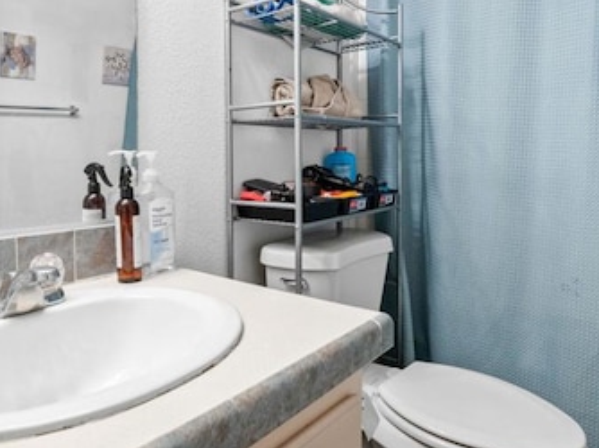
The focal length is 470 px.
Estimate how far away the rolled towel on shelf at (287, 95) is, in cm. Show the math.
Edge pixels: (270, 97), (312, 97)
Physical span ≈ 10.3 cm
Span in the image = 312 − 270 = 42 px
Distance from the camera = focal length × physical span / span in the image = 470 × 10.3 / 42 = 115.3 cm
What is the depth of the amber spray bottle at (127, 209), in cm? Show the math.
Edge pixels: (125, 151), (129, 283)
Physical span ≈ 22.6 cm
Span in the image = √((129 − 125)² + (283 − 151)²) = 132 px
Distance from the camera = focal length × physical span / span in the image = 470 × 22.6 / 132 = 80.5 cm
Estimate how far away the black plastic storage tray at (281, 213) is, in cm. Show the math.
Edge pixels: (237, 216), (341, 209)
Physical span ≈ 23.4 cm
Span in the image = √((341 − 237)² + (216 − 209)²) = 104 px
Distance from the camera = focal length × physical span / span in the image = 470 × 23.4 / 104 = 105.8 cm
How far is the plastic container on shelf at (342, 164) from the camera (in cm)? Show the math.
Edge pixels: (342, 146), (343, 180)
Physical span ≈ 10.0 cm
Span in the image = √((343 − 342)² + (180 − 146)²) = 34 px
Distance from the camera = focal length × physical span / span in the image = 470 × 10.0 / 34 = 138.2 cm
